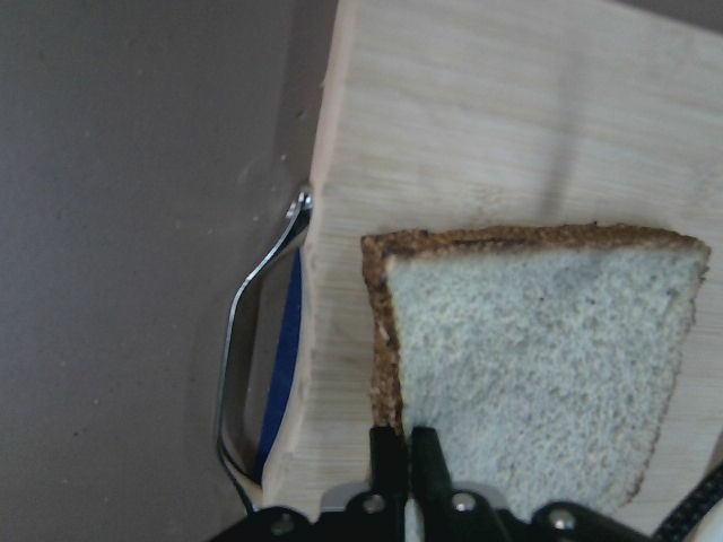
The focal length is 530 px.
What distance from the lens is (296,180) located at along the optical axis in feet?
0.492

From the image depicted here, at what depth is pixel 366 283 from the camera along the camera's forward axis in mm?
146

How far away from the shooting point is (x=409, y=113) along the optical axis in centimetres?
13.9

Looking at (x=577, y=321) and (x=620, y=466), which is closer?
(x=577, y=321)

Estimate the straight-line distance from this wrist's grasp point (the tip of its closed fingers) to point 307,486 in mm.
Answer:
33

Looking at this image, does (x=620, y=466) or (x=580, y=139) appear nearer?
(x=580, y=139)

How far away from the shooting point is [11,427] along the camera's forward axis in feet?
0.502

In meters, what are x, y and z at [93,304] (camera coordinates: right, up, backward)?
(-0.076, -0.009, -0.148)

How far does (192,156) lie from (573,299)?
11.4 centimetres

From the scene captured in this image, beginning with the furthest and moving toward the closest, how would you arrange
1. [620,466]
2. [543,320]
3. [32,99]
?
[620,466] > [543,320] > [32,99]

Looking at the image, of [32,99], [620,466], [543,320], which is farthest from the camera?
[620,466]

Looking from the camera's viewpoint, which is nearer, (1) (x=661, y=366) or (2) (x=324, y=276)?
(2) (x=324, y=276)

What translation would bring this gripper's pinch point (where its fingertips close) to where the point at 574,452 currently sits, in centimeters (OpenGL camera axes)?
(5.7, -0.1, -1.0)

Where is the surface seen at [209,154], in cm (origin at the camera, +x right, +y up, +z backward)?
(-4.2, 3.2, -14.2)

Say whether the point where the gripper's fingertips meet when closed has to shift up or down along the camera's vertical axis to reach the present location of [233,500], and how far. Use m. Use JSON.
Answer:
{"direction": "down", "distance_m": 0.021}

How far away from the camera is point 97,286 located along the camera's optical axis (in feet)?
0.480

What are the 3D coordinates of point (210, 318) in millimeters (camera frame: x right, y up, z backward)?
(-46, -14, -157)

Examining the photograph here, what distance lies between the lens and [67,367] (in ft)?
0.498

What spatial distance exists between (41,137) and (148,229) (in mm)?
34

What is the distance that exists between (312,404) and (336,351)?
19 millimetres

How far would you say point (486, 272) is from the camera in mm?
141

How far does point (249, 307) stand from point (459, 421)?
2.79 inches

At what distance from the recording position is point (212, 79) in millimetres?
137

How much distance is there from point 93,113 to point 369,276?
0.082m

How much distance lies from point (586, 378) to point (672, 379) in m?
0.035

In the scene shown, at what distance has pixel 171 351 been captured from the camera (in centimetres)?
15.8

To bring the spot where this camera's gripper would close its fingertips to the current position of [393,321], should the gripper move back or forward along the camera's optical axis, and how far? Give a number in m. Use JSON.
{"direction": "back", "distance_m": 0.021}
